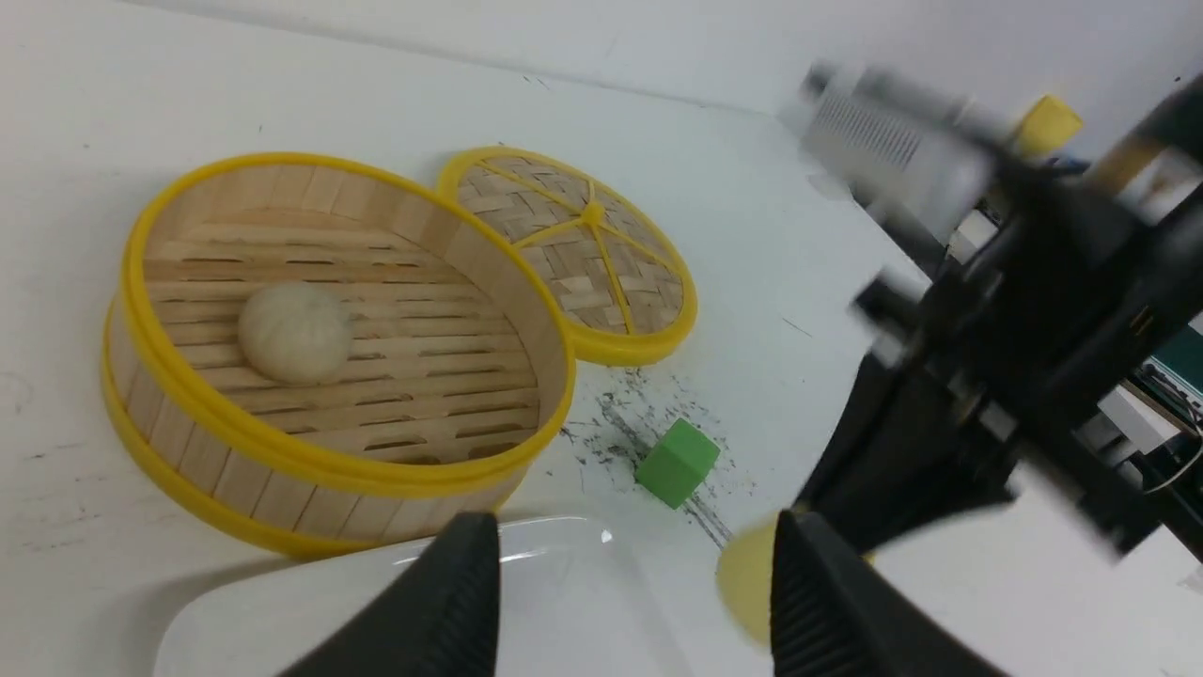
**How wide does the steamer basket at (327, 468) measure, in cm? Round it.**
My estimate is 20cm.

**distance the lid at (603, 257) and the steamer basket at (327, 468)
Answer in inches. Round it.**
They're about 12in apart.

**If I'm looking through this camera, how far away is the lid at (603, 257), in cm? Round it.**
Around 62cm.

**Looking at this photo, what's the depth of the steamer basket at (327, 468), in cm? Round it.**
35cm.

